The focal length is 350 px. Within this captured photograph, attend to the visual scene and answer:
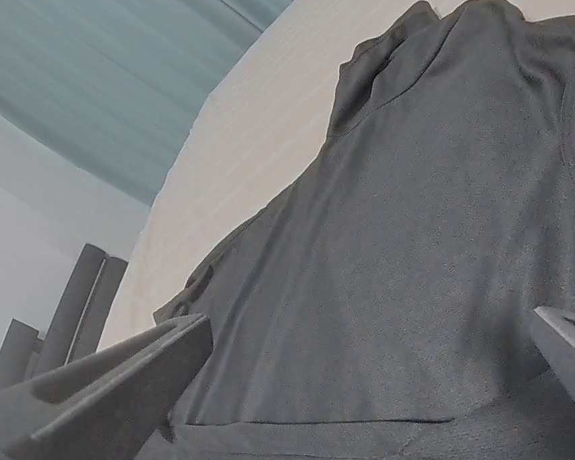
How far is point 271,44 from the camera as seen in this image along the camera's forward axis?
934 millimetres

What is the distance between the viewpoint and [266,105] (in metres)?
0.615

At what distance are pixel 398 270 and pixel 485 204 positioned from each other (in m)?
0.064

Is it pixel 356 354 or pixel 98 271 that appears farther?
pixel 98 271

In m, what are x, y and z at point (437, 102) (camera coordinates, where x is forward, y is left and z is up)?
(0.227, -0.109, 0.091)

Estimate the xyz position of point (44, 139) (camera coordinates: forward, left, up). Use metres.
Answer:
(2.160, 1.685, 0.520)

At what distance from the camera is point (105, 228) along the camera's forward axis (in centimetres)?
238.2

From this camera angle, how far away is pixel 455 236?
0.585 feet

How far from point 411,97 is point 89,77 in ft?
6.936

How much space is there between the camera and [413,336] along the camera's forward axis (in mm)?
177

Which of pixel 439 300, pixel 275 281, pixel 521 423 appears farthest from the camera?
pixel 275 281

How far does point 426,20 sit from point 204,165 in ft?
2.038

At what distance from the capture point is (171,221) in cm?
81.2

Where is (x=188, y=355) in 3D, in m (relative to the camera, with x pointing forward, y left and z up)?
(0.094, 0.027, -0.034)

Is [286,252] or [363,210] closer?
[363,210]

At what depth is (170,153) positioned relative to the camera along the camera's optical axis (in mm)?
2230

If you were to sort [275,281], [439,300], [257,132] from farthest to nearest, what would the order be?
[257,132], [275,281], [439,300]

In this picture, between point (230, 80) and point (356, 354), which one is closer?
point (356, 354)

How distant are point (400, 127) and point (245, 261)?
211 mm

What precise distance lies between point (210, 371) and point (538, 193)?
317 mm

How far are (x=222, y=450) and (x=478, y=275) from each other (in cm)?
22.8

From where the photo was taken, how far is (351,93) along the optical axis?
1.022ft

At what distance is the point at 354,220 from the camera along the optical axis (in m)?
0.257
